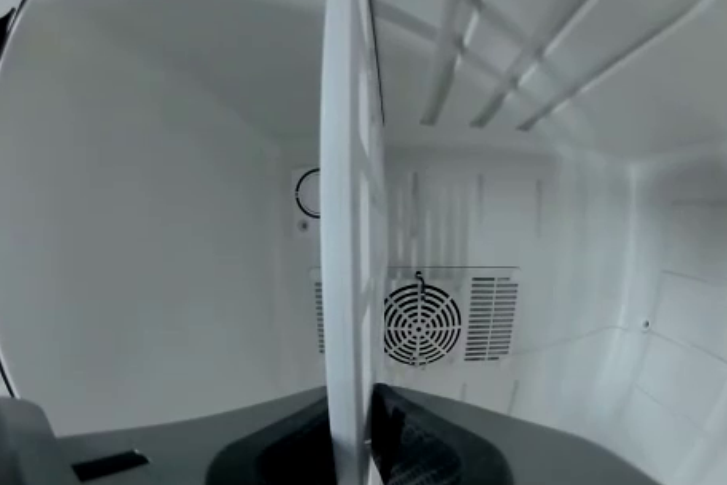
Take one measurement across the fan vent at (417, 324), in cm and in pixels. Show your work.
Physical span ≈ 7.8 cm
Edges: (388, 354), (449, 294)
Span in pixels = √((449 − 388)² + (354 − 294)²) = 86 px
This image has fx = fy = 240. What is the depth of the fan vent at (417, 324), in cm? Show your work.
Distance = focal length × physical span / span in pixels = 240 × 7.8 / 86 = 21.8 cm
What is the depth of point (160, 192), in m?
0.12
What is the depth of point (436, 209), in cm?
19.3
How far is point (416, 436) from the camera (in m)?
0.07
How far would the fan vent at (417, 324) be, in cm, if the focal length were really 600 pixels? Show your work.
Distance = focal length × physical span / span in pixels = 600 × 7.8 / 86 = 54.4 cm
